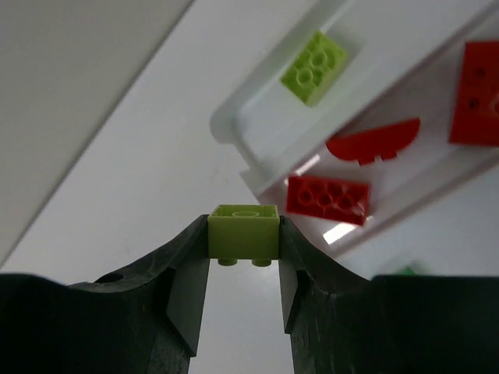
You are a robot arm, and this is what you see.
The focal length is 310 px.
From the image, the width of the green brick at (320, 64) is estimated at 5 centimeters.
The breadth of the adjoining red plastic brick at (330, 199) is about 3 centimeters.
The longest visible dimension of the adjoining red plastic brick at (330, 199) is 6 centimeters.
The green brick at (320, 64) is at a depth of 23 centimeters.
